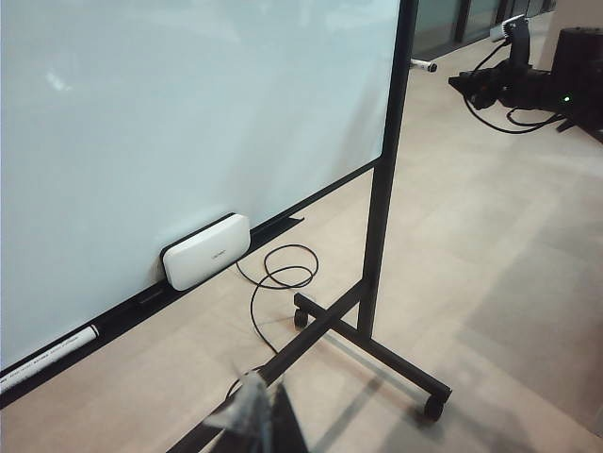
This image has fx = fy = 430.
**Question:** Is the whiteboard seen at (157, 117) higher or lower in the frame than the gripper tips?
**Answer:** Higher.

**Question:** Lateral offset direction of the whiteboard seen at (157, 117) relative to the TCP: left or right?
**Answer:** Left.

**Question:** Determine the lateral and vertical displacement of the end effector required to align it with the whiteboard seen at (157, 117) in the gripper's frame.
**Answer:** Left 6.2 in; down 1.6 in.

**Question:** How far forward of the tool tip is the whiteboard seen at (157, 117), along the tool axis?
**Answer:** 15.6 in.

